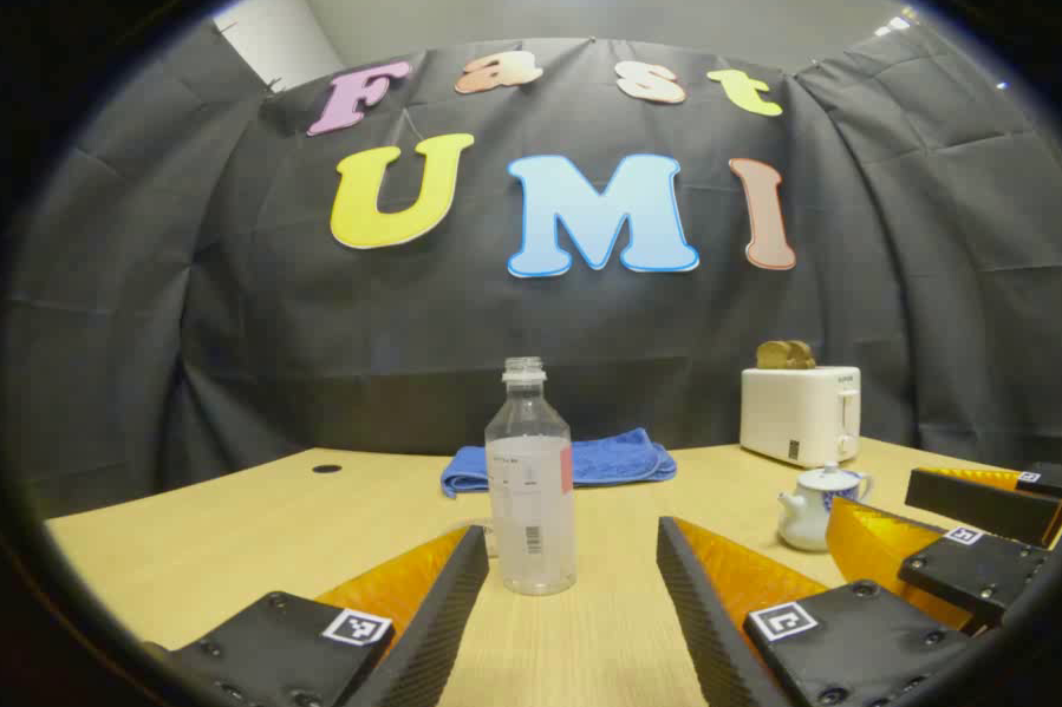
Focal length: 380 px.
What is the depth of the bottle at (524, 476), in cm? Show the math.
Actual span ≈ 5.9 cm
Edge pixels: (490, 479), (572, 473)
Span in the image = √((572 - 490)² + (479 - 473)²) = 82 px
Depth = focal length · actual span / span in the image = 380 · 5.9 / 82 = 27.3 cm
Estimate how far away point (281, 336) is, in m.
0.691
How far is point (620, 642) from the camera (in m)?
0.184
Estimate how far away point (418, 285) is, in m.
0.697
